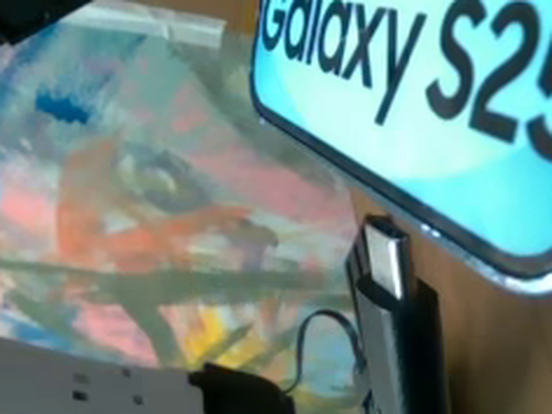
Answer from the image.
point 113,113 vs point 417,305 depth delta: 93.7 cm.
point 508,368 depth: 40.1 cm.
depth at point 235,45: 95.9 cm.
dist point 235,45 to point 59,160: 29.1 cm.
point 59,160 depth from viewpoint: 106.6 cm.
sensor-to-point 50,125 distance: 102.3 cm.
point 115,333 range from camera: 133.0 cm.
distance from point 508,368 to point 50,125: 76.7 cm.
